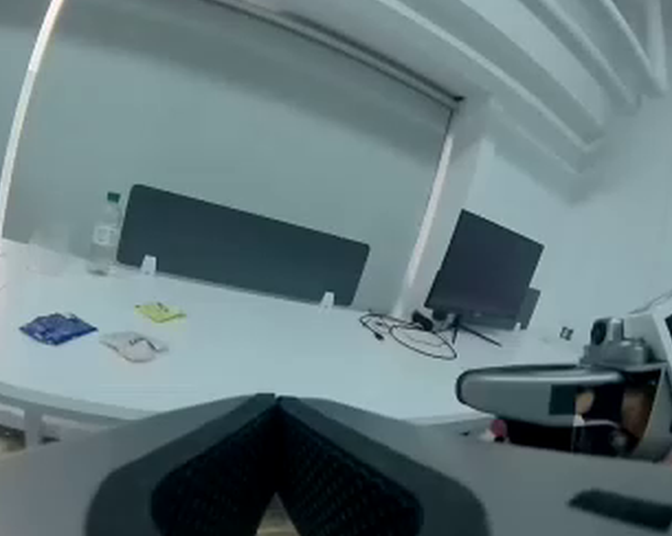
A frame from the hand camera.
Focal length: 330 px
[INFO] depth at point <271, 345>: 72.7 cm
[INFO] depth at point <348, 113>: 129.4 cm
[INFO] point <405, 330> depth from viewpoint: 119.5 cm
